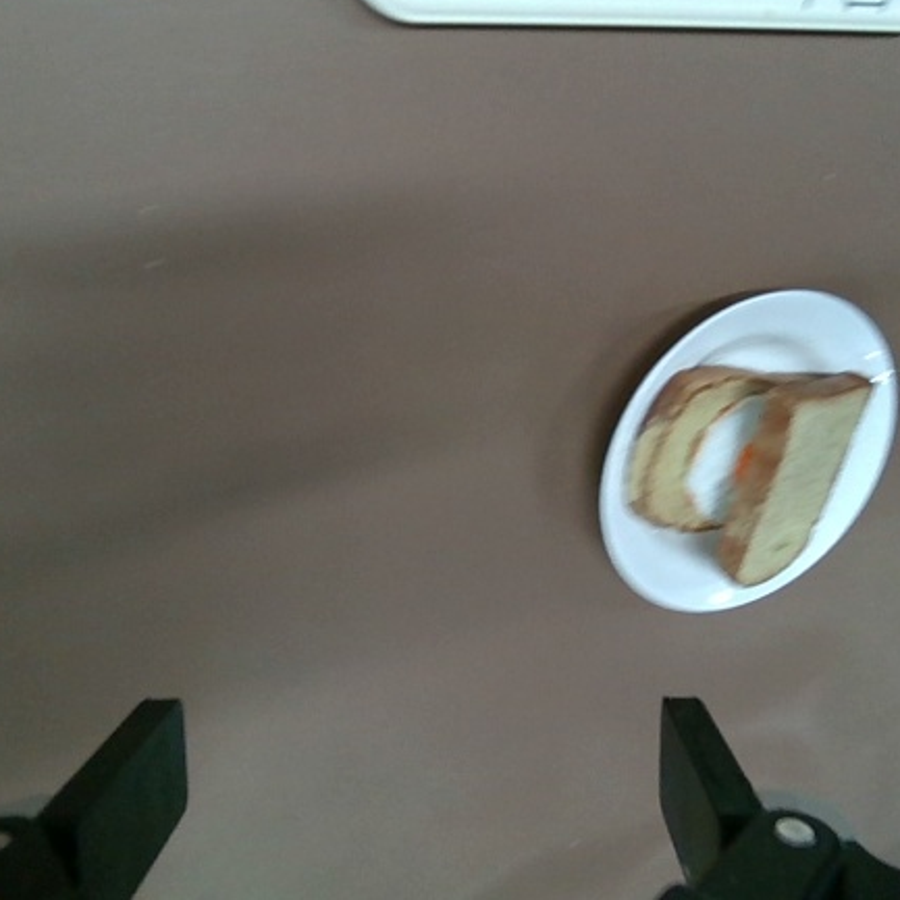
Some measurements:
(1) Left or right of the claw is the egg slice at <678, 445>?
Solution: right
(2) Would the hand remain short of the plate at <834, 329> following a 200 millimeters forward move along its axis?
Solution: yep
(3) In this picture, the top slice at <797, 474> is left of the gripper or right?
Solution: right
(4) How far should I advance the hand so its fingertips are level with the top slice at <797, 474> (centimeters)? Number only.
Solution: 31.8
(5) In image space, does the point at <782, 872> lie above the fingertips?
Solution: nope
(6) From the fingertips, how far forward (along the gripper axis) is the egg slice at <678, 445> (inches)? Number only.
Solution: 12.6
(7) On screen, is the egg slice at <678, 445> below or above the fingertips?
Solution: above
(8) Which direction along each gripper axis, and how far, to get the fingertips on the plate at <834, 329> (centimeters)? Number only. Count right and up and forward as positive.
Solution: (23.6, 8.3, 35.2)
